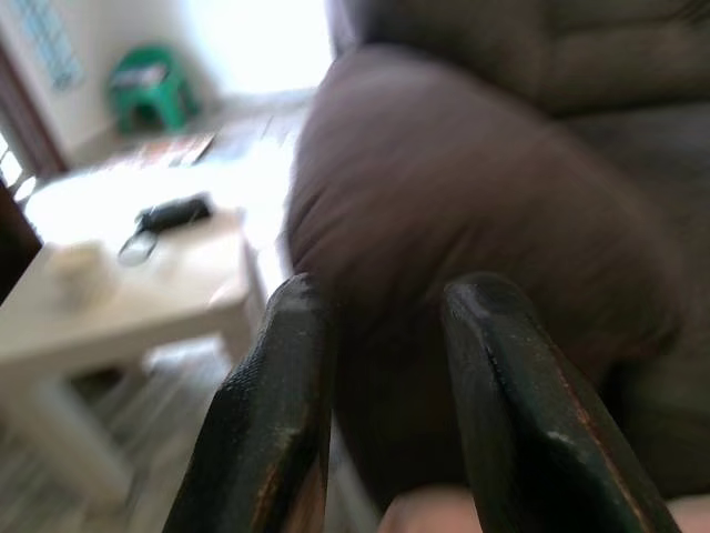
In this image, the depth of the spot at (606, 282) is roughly 25.3cm.
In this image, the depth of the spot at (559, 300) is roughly 24.9cm.
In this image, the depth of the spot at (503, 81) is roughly 80.7cm.
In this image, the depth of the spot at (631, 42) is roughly 80.7cm.
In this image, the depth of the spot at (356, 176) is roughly 27.8cm.
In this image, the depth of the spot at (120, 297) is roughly 60.4cm.
